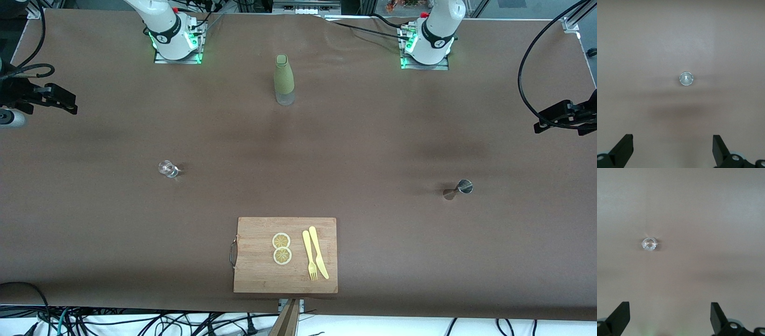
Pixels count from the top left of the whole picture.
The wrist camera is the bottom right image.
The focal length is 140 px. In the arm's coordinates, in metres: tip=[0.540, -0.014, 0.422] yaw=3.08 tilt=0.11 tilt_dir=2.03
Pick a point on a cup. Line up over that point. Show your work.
Cup: pixel (649, 244)
Where the gripper would land: (671, 247)
Offset right in the image ≈ -0.089 m
Offset up in the image ≈ 0.016 m
Image right, in the arm's axes = (cos(yaw), sin(yaw)) = (cos(3.08), sin(3.08)) = (-0.998, 0.062)
Image up, in the arm's axes = (-sin(yaw), cos(yaw)) = (-0.062, -0.998)
Move = offset right · image right + offset up · image up = -0.089 · (-0.998, 0.062) + 0.016 · (-0.062, -0.998) = (0.088, -0.021) m
New position = tip + move = (0.540, -0.014) + (0.088, -0.021) = (0.628, -0.035) m
Length of the move = √(0.088² + (-0.021)²) = 0.090 m
Lined up already (within 0.02 m)? 0.090 ≥ 0.02, so no
